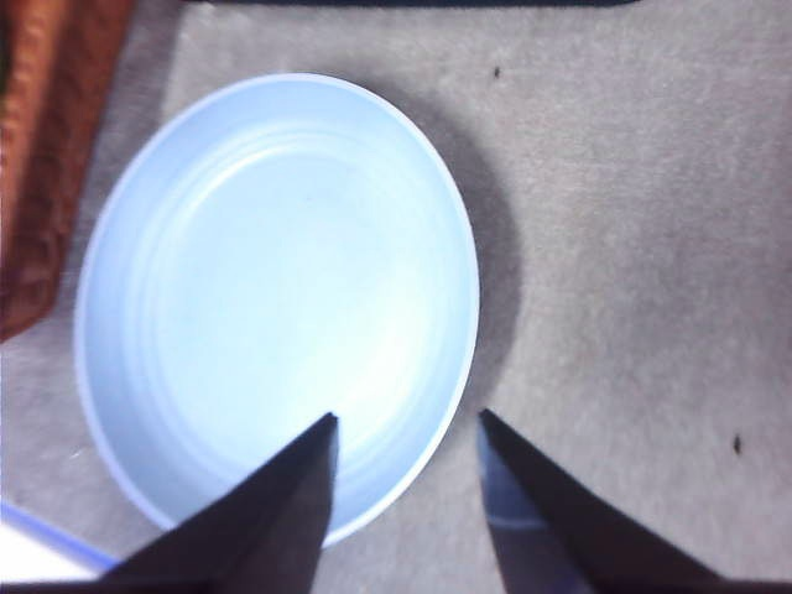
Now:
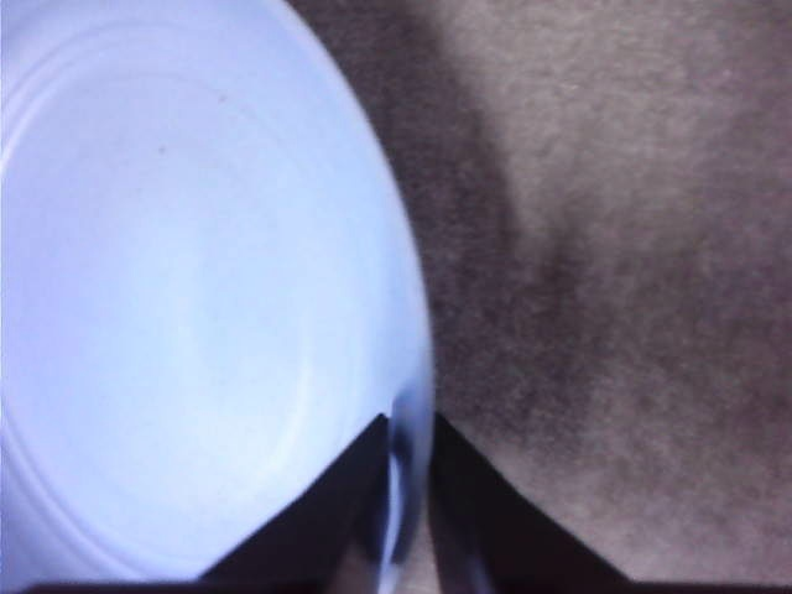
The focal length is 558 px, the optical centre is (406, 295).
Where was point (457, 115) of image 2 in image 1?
[482, 175]
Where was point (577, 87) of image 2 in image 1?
[542, 161]
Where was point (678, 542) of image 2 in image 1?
[607, 388]
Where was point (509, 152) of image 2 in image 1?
[509, 192]
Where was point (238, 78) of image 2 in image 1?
[364, 158]
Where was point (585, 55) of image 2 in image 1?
[546, 146]
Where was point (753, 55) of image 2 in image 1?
[621, 145]
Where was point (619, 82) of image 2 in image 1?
[562, 158]
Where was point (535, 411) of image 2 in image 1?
[527, 326]
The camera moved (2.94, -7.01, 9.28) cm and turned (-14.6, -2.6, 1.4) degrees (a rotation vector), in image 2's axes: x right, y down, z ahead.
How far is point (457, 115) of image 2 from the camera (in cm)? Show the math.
In image 1: (482, 175)
Lens distortion: small
Without the rotation = (482, 175) rotated by (14.6, 2.6, -1.4) degrees = (512, 10)
Disparity in y = 10 - 115 = -105 px
Pixels from centre = 10 - 295 = -285 px
Depth = (focal length * move down - pixels from centre * move ahead) / disparity = (558 * (-7.01) - (-285) * 9.28) / (-105) = (-3911.58 - (-2644.8)) / (-105) = -1266.78 / (-105) = 12.1 cm
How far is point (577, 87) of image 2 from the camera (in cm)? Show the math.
In image 1: (542, 161)
Lens distortion: small
Without the rotation = (542, 161) rotated by (14.6, 2.6, -1.4) degrees = (579, -10)
Disparity in y = -10 - 87 = -97 px
Pixels from centre = -10 - 295 = -305 px
Depth = (focal length * move down - pixels from centre * move ahead) / disparity = (558 * (-7.01) - (-305) * 9.28) / (-97) = (-3911.58 - (-2830.4)) / (-97) = -1081.18 / (-97) = 11.1 cm
